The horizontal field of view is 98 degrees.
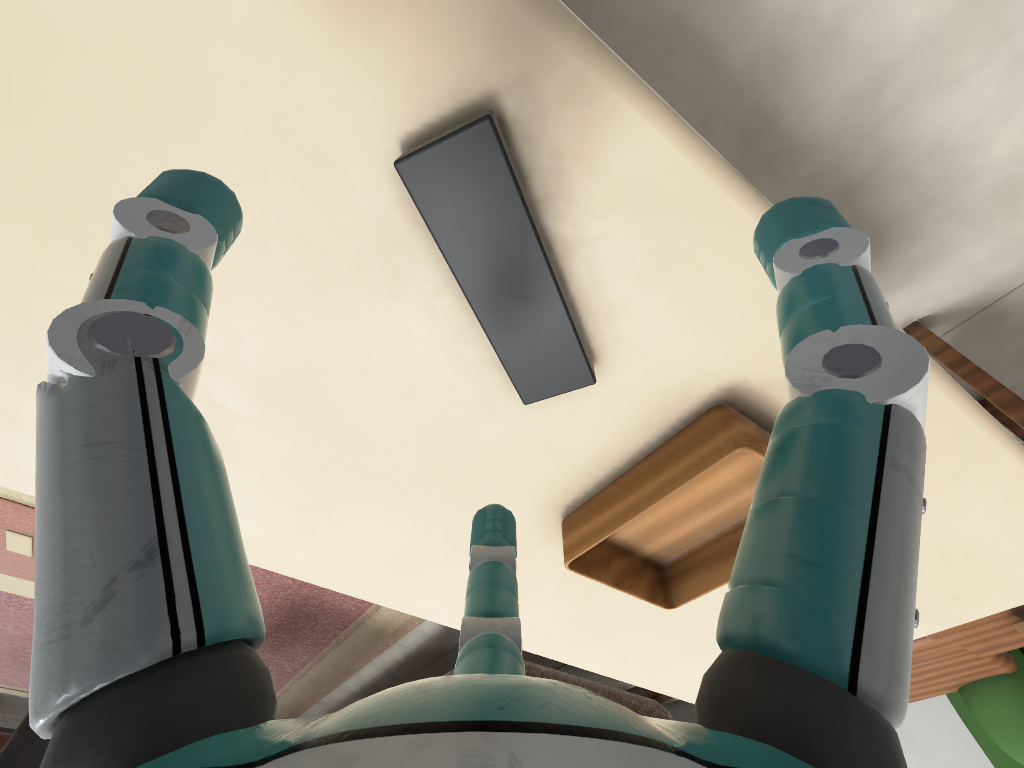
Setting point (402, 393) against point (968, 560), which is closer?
point (402, 393)

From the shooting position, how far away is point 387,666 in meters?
2.14

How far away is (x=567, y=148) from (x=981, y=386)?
96.4cm

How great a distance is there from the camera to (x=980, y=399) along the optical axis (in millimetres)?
1037

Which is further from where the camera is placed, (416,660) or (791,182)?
(416,660)

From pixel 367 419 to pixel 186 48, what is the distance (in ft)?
0.73

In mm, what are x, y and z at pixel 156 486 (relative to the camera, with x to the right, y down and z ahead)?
(-42, 12, 52)

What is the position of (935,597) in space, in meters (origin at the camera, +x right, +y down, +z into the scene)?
(0.448, 0.226, 0.472)

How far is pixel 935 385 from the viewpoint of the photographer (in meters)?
0.30

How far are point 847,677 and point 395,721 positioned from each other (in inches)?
1.73

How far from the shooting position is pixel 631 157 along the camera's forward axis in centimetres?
21.6

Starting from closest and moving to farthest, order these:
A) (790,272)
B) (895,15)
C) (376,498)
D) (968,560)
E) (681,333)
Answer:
(790,272) < (681,333) < (376,498) < (968,560) < (895,15)

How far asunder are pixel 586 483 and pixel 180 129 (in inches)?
13.29

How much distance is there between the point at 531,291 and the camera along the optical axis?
9.50 inches

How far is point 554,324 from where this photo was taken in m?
0.25

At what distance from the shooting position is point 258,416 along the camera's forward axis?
1.080 ft

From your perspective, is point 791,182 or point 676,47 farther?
point 791,182

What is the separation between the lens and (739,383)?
300 mm

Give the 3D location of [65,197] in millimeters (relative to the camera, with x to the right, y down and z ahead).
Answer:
(-234, -98, 234)

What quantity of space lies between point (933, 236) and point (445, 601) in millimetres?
1027

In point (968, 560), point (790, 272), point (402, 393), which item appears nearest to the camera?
point (790, 272)

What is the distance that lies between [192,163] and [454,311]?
0.15 meters

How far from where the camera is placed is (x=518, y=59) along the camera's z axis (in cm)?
19.3
